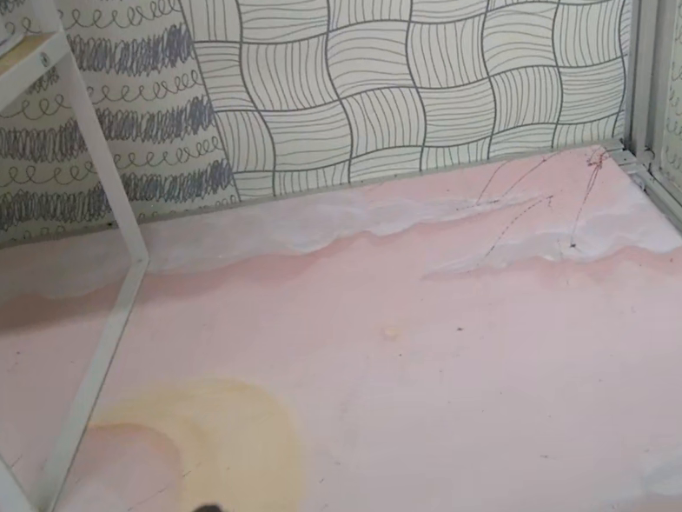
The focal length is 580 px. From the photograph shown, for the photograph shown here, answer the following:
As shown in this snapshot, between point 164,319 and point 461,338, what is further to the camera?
point 164,319

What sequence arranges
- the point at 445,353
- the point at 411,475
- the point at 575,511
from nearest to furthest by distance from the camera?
the point at 575,511 < the point at 411,475 < the point at 445,353

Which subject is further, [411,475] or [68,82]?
[68,82]

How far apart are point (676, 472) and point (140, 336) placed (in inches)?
13.00

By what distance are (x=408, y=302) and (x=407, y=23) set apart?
9.17 inches

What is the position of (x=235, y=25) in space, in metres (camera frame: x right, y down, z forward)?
(-0.077, -0.172, 0.490)

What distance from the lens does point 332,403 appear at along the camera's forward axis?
1.125 ft

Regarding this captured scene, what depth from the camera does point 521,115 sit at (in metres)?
0.532

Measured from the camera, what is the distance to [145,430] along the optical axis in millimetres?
360

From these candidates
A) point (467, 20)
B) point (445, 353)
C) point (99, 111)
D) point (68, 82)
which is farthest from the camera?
point (99, 111)

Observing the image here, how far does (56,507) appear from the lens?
337mm

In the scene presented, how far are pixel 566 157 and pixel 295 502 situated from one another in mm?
352

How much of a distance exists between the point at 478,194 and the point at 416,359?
179 millimetres

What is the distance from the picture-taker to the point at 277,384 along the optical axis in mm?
364

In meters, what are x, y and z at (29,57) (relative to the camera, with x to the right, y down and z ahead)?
(-0.158, -0.101, 0.362)

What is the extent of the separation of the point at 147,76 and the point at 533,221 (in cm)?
32.4

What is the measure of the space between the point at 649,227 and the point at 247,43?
0.347 metres

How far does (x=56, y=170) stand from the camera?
55.4cm

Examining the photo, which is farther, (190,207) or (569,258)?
(190,207)

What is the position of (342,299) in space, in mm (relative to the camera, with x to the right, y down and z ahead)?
(6, 26, 412)

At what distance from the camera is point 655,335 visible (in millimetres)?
318

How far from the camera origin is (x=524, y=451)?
0.286 metres

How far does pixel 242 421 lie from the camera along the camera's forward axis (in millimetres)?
349
